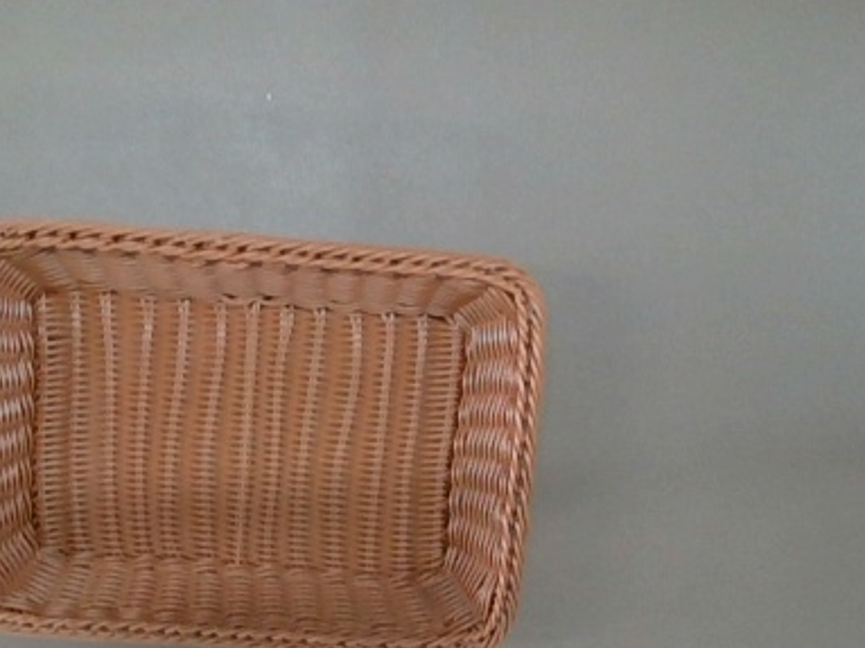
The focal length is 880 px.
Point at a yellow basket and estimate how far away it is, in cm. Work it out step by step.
Pixel: (224, 439)
Opposite edges: (224, 644), (251, 236)
Span in the image = sqrt((251 - 224)^2 + (644 - 236)^2) = 409 px
Actual span: about 24.2 cm
Distance from the camera = focal length * actual span / span in the image = 880 * 24.2 / 409 = 52.1 cm
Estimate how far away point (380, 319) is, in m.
0.56
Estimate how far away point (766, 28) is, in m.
0.55
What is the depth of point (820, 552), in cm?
59.6
